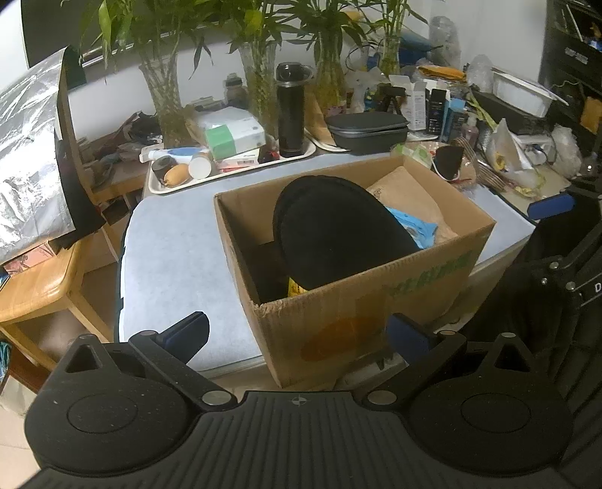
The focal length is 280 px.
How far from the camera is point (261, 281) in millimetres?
363

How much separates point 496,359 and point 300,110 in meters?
0.648

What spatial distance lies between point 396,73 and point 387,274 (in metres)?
0.879

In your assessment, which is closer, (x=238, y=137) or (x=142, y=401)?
(x=142, y=401)

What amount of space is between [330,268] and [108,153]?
1195 mm

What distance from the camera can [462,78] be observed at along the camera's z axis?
2.477 ft

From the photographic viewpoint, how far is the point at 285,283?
0.377 metres

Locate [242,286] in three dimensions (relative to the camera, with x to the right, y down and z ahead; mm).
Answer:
(-42, 27, 206)

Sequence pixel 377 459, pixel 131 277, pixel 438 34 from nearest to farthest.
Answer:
pixel 377 459, pixel 131 277, pixel 438 34

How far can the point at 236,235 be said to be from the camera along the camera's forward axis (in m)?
0.326

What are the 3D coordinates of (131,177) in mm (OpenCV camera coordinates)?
(-589, -256, 835)

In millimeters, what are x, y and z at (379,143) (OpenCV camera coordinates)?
(208, -273, 658)

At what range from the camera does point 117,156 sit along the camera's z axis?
3.041 ft

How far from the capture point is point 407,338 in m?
0.110

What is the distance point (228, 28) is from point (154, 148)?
16.26 inches

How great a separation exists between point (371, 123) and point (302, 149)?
195mm

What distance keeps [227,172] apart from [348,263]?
1.601 ft

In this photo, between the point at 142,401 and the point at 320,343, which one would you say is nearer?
the point at 142,401

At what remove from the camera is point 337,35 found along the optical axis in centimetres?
63.1

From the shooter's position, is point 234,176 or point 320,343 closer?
point 320,343

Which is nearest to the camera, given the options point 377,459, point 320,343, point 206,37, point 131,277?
point 377,459

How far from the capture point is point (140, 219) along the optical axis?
1.766 feet

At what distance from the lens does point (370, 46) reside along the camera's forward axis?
40.70 inches
